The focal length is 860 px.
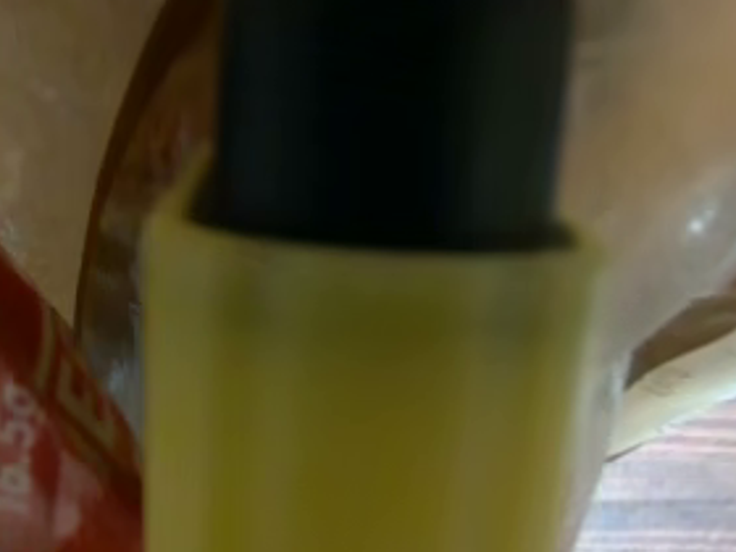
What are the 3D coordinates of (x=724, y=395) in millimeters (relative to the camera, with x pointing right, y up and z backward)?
(88, -30, -226)

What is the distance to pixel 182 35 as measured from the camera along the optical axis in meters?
0.180

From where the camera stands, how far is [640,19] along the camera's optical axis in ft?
0.569

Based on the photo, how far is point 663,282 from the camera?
0.639 feet

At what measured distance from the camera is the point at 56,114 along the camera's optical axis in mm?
188

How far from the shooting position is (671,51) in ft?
0.576

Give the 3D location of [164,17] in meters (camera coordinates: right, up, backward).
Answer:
(-0.044, 0.055, -0.178)

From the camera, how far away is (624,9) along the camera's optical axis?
17.3cm

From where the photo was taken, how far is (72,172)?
0.643 ft

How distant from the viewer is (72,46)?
18.1 cm

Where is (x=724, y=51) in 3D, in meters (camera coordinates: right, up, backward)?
(0.069, 0.044, -0.176)

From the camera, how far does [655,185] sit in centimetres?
18.3
